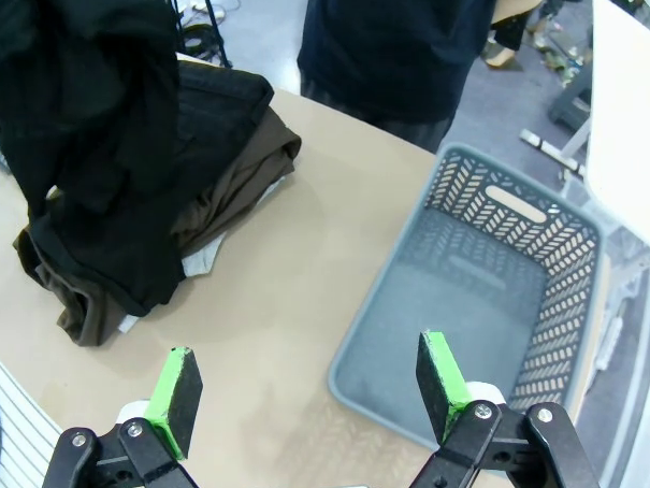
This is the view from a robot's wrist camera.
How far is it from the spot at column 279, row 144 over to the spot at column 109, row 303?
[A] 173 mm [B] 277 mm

B

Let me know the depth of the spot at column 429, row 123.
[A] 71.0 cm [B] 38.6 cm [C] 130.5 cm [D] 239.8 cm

A

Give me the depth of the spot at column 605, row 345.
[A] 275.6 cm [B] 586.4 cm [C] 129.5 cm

C

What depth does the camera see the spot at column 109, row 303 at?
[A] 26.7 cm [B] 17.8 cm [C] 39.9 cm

C

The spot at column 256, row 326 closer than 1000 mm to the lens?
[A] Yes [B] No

A

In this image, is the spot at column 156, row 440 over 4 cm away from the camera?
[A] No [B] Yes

B

